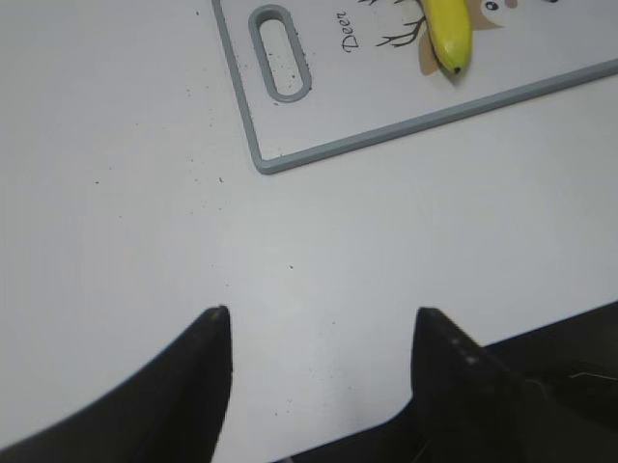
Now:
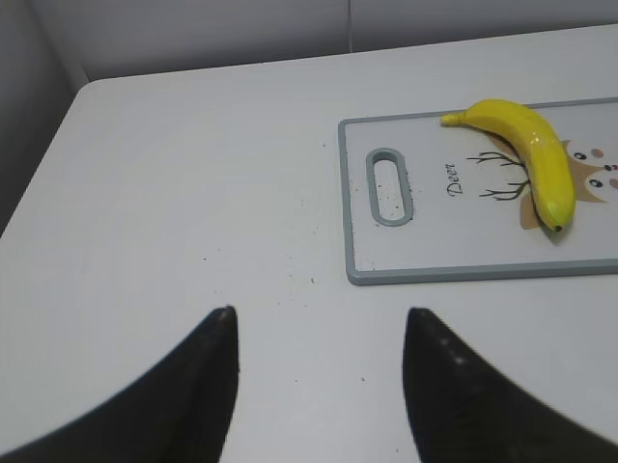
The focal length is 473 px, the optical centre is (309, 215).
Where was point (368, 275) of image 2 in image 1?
[277, 162]
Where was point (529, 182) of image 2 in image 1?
[425, 19]
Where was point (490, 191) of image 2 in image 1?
[386, 38]
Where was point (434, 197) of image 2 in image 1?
[330, 57]
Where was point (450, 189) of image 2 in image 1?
[345, 44]
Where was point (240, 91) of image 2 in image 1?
out of view
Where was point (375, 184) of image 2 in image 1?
[265, 53]
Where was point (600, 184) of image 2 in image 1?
[495, 6]
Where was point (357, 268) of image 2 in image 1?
[264, 158]
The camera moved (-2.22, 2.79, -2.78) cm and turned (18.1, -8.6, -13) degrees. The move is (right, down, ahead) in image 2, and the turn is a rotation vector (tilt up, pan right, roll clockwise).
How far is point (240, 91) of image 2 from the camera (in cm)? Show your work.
Match in image 1: out of view, so can't triangulate
Depth ≈ 62.2 cm
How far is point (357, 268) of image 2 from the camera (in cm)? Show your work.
Match in image 1: (264, 158)
Lens distortion: small
Corrected for the turn = (264, 158) rotated by (-18.1, 8.6, 13) degrees = (332, 307)
Disparity in y = 307 - 268 = 39 px
Pixels from centre = 307 - 215 = 92 px
Depth = (focal length * move down - pixels from centre * move ahead) / disparity = (473 * 2.79 - 92 * (-2.78)) / 39 = (1319.67 - (-255.76)) / 39 = 1575.43 / 39 = 40.4 cm
